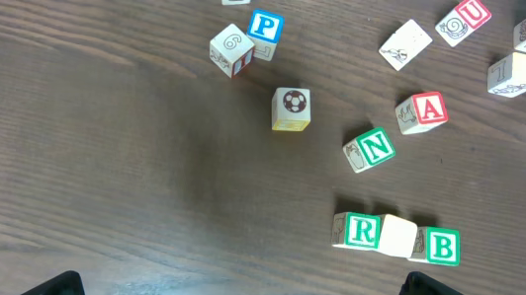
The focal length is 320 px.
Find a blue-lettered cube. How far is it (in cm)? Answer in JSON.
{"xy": [267, 23], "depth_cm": 29.6}
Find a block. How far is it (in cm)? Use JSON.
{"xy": [407, 42], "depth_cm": 30.6}
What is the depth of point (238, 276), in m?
0.282
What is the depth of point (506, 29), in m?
0.355
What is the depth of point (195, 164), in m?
0.297
